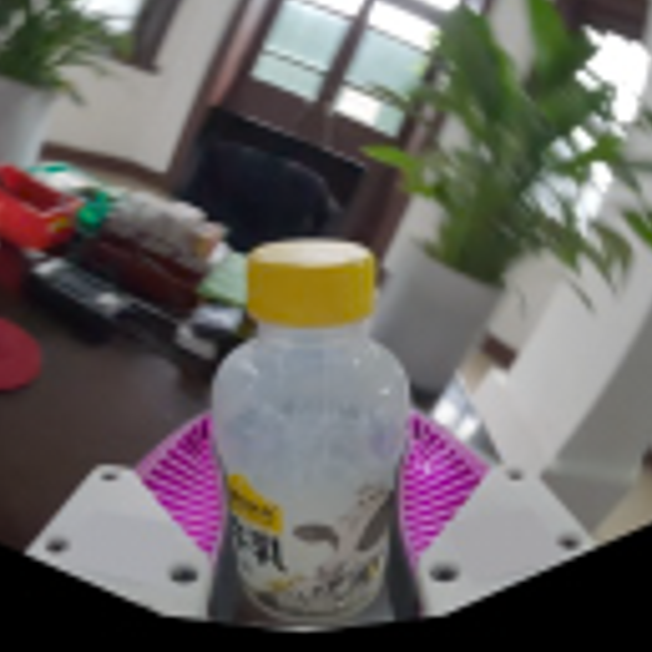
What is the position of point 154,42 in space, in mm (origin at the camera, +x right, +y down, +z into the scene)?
(-1313, -2084, 2657)

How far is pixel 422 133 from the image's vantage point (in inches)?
125.71

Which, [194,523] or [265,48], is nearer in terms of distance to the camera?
[194,523]

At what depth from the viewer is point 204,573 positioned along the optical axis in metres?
0.07

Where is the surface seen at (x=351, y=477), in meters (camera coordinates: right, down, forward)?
(0.007, 0.039, 0.107)

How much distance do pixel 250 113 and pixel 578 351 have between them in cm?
313.9

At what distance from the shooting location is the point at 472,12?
0.46m

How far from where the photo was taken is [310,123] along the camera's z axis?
3327 mm

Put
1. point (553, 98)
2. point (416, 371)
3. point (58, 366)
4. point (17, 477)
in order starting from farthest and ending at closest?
point (416, 371), point (553, 98), point (58, 366), point (17, 477)

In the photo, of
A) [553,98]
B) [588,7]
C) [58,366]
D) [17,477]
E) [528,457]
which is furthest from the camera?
[588,7]

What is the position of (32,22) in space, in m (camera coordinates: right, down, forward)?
(-0.408, -0.391, 0.395)

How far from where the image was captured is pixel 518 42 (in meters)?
2.59

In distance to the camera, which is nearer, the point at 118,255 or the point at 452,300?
the point at 118,255

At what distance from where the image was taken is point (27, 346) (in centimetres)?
30.5

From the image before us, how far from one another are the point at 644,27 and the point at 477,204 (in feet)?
10.62

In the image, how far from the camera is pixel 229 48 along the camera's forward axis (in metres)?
2.75

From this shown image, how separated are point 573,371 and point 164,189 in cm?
314.7

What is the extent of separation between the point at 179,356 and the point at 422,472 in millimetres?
342

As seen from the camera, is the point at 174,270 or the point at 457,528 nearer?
the point at 457,528

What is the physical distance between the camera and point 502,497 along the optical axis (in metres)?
0.10

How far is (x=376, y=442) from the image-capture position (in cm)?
10.8

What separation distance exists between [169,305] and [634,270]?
1.13 m

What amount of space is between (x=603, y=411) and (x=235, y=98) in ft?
11.24
